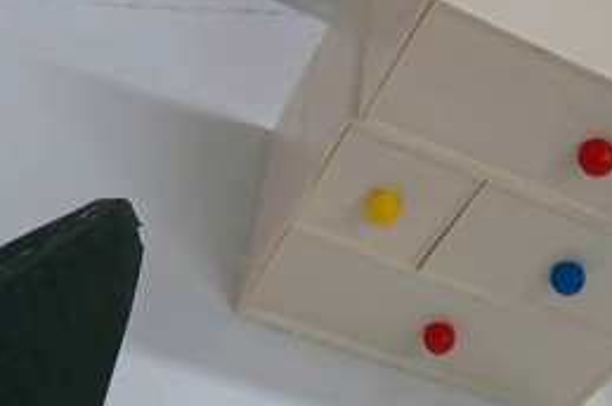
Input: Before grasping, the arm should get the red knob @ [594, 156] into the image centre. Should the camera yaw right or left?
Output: right
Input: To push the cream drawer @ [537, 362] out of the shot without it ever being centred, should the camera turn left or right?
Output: left
